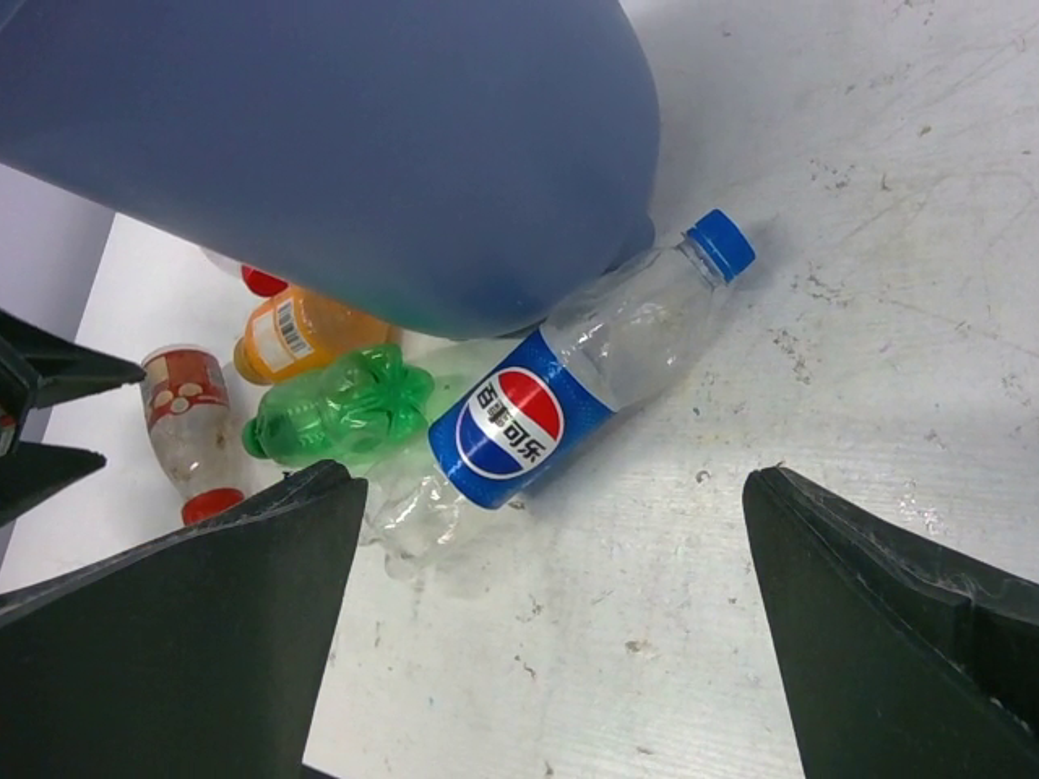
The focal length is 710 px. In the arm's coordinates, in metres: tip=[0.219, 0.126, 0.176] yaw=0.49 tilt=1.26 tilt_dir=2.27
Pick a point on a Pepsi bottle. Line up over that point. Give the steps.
Pepsi bottle: at (614, 348)
Spot straight below the gripper: (788, 550)
Error right in the image ≈ -0.058 m
Error up in the image ≈ 0.090 m
Image right, in the arm's axes = (cos(yaw), sin(yaw)) = (cos(0.49), sin(0.49)) = (0.882, 0.471)
Image up, in the arm's axes = (-sin(yaw), cos(yaw)) = (-0.471, 0.882)
Move = error right · image right + error up · image up = -0.058 · (0.882, 0.471) + 0.090 · (-0.471, 0.882) = (-0.094, 0.052) m
New position = tip + move = (0.219, 0.126) + (-0.094, 0.052) = (0.125, 0.178) m
Length of the move = √((-0.094)² + 0.052²) = 0.107 m
Lined up before moving (within 0.02 m)? 0.107 ≥ 0.02, so no
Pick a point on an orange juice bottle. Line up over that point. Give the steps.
Orange juice bottle: at (304, 328)
Spot straight below the gripper: (788, 550)
Error right in the image ≈ -0.250 m
Error up in the image ≈ 0.135 m
Image right, in the arm's axes = (cos(yaw), sin(yaw)) = (cos(0.49), sin(0.49)) = (0.882, 0.471)
Image up, in the arm's axes = (-sin(yaw), cos(yaw)) = (-0.471, 0.882)
Move = error right · image right + error up · image up = -0.250 · (0.882, 0.471) + 0.135 · (-0.471, 0.882) = (-0.284, 0.001) m
New position = tip + move = (0.219, 0.126) + (-0.284, 0.001) = (-0.065, 0.127) m
Length of the move = √((-0.284)² + 0.001²) = 0.284 m
Lined up before moving (within 0.02 m)? 0.284 ≥ 0.02, so no
